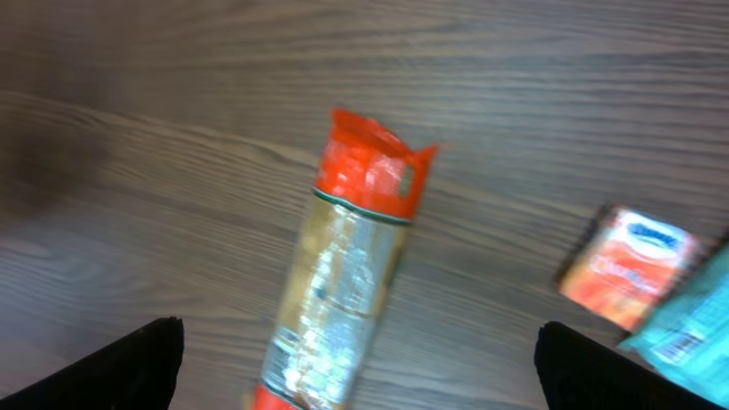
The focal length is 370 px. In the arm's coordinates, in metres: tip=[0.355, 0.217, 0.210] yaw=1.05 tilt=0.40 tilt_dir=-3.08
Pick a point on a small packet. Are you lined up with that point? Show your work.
Small packet: pixel (633, 260)
Spot straight below the gripper: (421, 221)
Error right in the image ≈ 0.143 m
Error up in the image ≈ -0.016 m
Image right, in the arm's axes = (cos(yaw), sin(yaw)) = (cos(1.05), sin(1.05)) = (0.498, 0.867)
Image up, in the arm's axes = (-sin(yaw), cos(yaw)) = (-0.867, 0.498)
Move = error right × image right + error up × image up = 0.143 × (0.498, 0.867) + (-0.016) × (-0.867, 0.498) = (0.085, 0.116) m
New position = tip + move = (0.355, 0.217) + (0.085, 0.116) = (0.440, 0.333) m
Length of the move = √(0.085² + 0.116²) = 0.144 m
Lined up (within 0.02 m)? 0.144 ≥ 0.02, so no
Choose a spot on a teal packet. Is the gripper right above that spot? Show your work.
Teal packet: pixel (681, 339)
Spot straight below the gripper: (421, 221)
Error right in the image ≈ 0.178 m
Error up in the image ≈ -0.071 m
Image right, in the arm's axes = (cos(yaw), sin(yaw)) = (cos(1.05), sin(1.05)) = (0.498, 0.867)
Image up, in the arm's axes = (-sin(yaw), cos(yaw)) = (-0.867, 0.498)
Move = error right × image right + error up × image up = 0.178 × (0.498, 0.867) + (-0.071) × (-0.867, 0.498) = (0.150, 0.119) m
New position = tip + move = (0.355, 0.217) + (0.150, 0.119) = (0.505, 0.336) m
Length of the move = √(0.150² + 0.119²) = 0.191 m
Lined up (within 0.02 m)? 0.191 ≥ 0.02, so no
